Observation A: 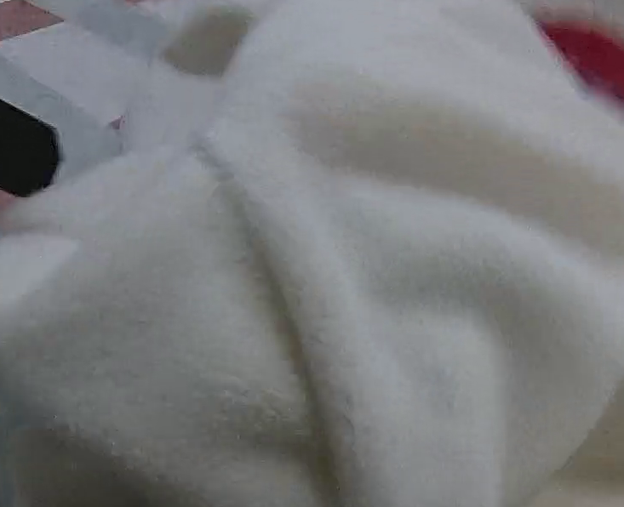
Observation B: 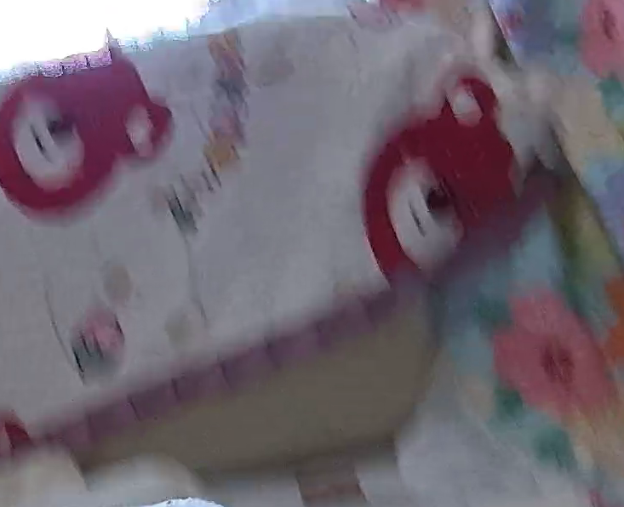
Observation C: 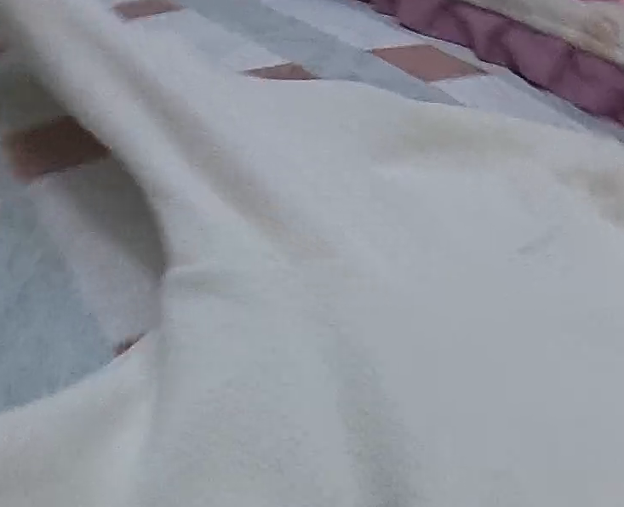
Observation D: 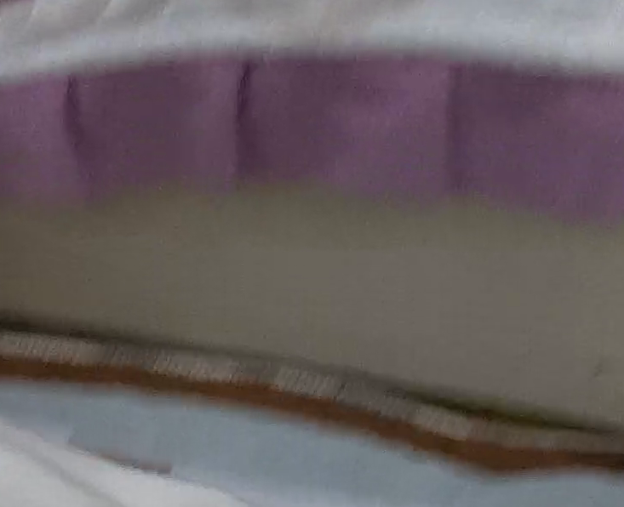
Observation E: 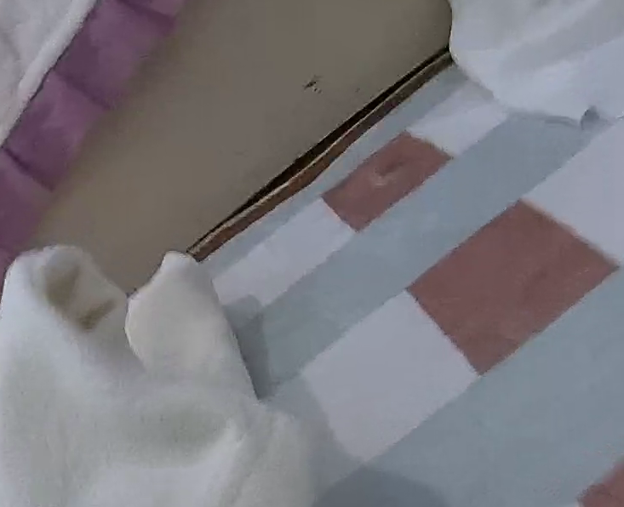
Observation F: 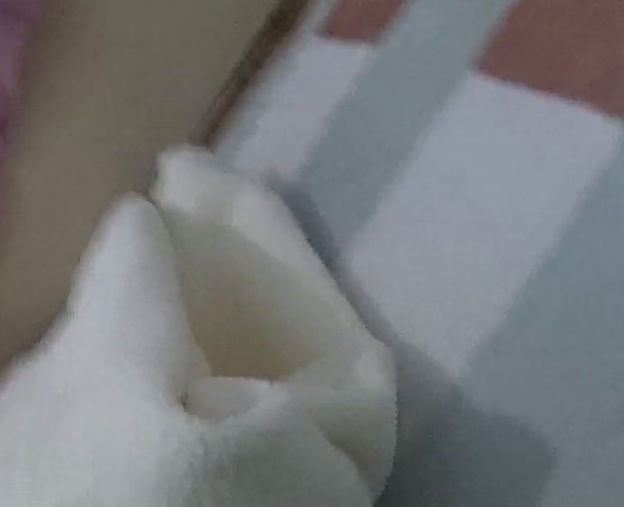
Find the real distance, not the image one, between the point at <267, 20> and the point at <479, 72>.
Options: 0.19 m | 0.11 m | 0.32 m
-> 0.19 m
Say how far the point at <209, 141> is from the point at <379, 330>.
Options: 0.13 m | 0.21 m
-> 0.21 m
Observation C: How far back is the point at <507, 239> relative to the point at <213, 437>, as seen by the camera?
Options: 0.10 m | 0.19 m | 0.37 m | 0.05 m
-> 0.10 m
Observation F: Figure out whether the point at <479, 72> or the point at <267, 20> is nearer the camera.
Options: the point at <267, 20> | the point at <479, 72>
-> the point at <479, 72>
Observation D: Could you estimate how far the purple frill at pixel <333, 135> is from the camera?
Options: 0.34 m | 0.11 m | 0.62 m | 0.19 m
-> 0.19 m
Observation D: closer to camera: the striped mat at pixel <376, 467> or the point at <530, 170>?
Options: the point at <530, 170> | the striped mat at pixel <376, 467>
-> the point at <530, 170>
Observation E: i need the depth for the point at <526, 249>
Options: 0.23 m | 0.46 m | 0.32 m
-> 0.23 m
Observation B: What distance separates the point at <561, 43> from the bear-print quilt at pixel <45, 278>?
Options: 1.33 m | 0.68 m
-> 0.68 m
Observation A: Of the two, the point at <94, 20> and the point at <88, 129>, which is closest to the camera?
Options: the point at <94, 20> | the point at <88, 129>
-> the point at <88, 129>
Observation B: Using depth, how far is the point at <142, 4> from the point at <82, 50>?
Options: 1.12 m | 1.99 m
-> 1.99 m
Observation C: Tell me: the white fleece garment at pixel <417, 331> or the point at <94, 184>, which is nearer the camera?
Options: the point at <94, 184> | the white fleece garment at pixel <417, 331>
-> the white fleece garment at pixel <417, 331>
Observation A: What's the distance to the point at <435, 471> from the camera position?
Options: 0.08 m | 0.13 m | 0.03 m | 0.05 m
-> 0.08 m
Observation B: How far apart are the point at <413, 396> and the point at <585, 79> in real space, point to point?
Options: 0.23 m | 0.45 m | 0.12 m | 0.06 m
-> 0.45 m
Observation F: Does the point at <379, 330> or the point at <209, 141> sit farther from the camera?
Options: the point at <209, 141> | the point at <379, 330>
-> the point at <209, 141>
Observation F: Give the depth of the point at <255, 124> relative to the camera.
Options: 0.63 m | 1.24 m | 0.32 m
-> 0.32 m
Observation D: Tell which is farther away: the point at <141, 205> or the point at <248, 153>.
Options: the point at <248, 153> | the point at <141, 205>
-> the point at <141, 205>
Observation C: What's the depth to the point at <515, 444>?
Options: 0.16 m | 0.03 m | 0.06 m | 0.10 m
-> 0.16 m
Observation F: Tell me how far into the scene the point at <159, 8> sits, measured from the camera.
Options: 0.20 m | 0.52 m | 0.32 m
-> 0.32 m
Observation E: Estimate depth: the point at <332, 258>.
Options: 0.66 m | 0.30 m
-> 0.30 m
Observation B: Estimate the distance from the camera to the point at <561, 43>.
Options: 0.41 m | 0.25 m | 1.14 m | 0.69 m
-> 0.69 m
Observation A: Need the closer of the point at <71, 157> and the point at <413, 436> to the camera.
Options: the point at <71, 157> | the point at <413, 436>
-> the point at <413, 436>
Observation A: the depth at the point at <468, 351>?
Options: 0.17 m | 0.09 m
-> 0.09 m
